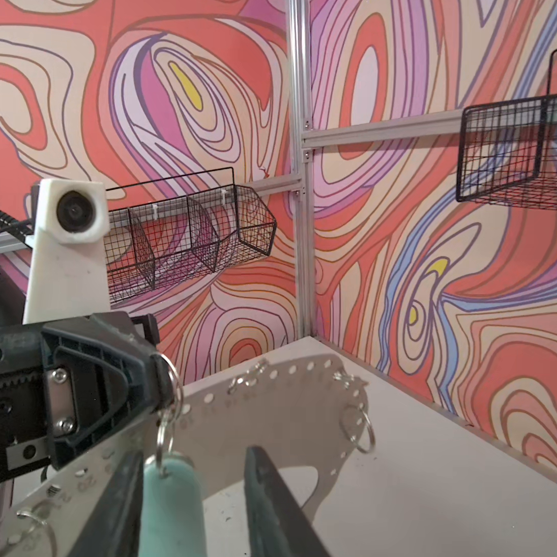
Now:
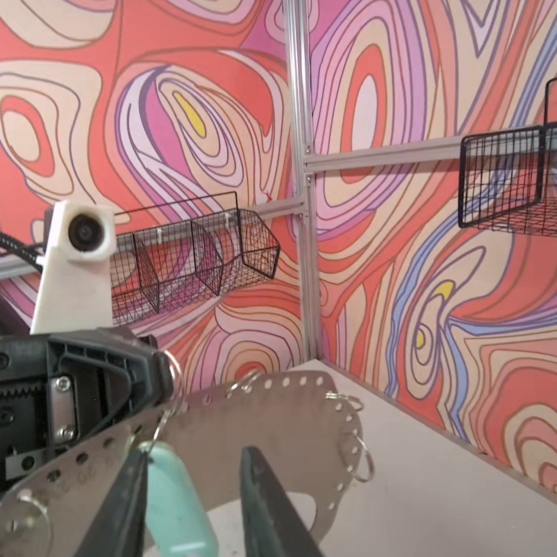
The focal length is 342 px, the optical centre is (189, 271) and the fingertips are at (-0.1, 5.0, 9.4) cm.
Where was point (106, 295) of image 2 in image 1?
[100, 275]
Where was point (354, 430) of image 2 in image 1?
[360, 404]
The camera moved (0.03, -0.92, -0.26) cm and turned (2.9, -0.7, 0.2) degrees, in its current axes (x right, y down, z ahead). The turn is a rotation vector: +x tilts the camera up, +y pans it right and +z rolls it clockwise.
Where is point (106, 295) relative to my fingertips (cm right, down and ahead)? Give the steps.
Same point in image 1: (100, 275)
Lens distortion: small, but non-square pixels can throw off triangulation
Estimated depth ≈ 21.0 cm
Right of the camera = (x − centre x) × depth / focal length = (106 − 189) × 21.0 / 342 = -5.1 cm
Down from the camera = (y − centre y) × depth / focal length = (295 − 271) × 21.0 / 342 = 1.5 cm
Offset = (right, down, depth) − fingertips = (-5.1, 1.5, 21.0) − (-0.1, 5.0, 9.4) = (-5.0, -3.5, 11.6) cm
If I closed now, would that point be between the fingertips? no
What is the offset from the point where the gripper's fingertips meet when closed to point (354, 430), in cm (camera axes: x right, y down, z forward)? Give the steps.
Same point in image 1: (360, 404)
Lens distortion: small, but non-square pixels can throw off triangulation
Estimated depth ≈ 17.5 cm
Right of the camera ≈ 8.5 cm
Down from the camera ≈ 7.7 cm
Offset = (right, down, depth) − fingertips = (8.5, 7.7, 17.5) − (-0.1, 5.0, 9.4) = (8.6, 2.7, 8.1) cm
If I closed now, would that point be between the fingertips? no
